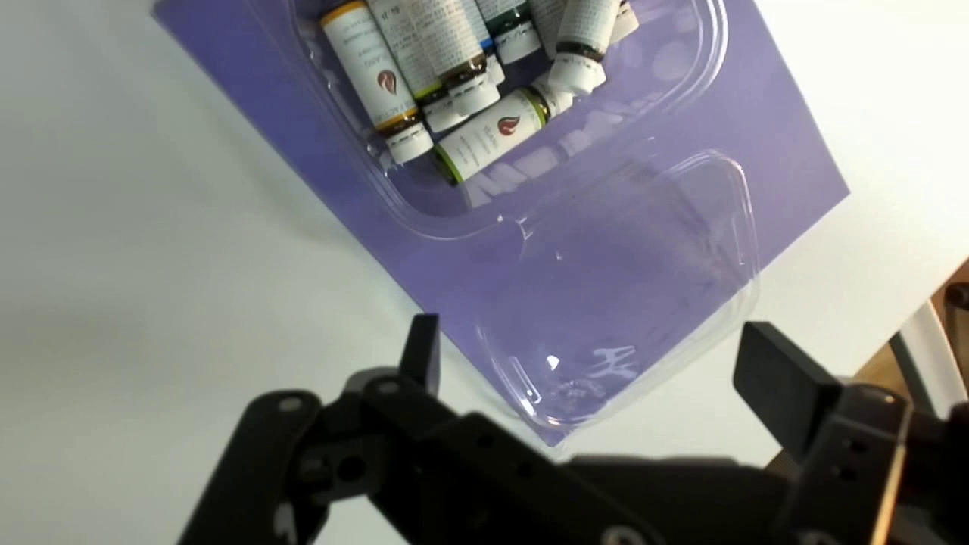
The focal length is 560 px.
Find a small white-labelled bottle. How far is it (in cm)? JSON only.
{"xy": [469, 97], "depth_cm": 26.0}
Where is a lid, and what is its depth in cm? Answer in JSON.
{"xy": [412, 142], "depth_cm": 27.5}
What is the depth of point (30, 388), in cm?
28.9
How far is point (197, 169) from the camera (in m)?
0.279
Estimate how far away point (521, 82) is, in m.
0.291
